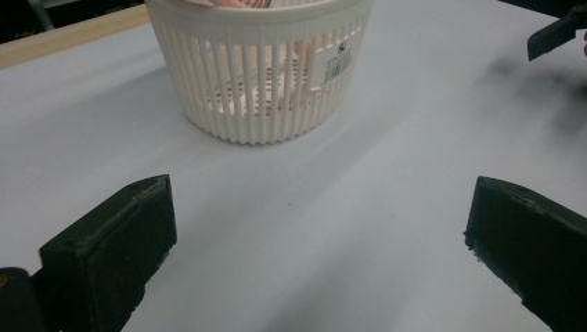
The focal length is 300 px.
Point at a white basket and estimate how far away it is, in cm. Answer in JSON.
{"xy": [259, 93], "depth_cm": 18.6}
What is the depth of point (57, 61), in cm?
28.0
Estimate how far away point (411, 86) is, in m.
0.293
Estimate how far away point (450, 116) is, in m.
0.267
